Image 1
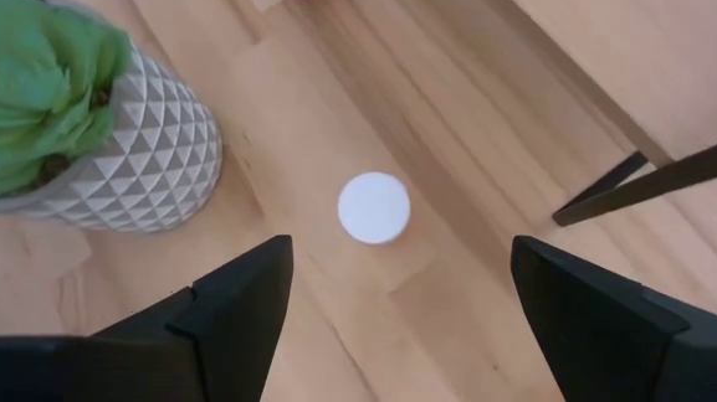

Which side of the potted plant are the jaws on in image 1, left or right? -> right
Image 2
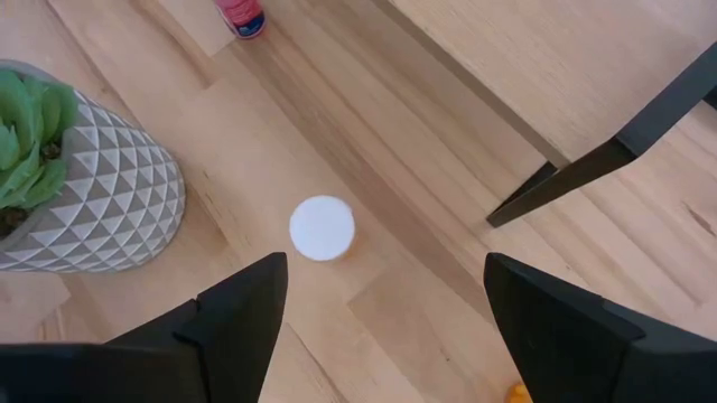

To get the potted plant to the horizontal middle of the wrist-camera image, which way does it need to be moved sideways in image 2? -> right
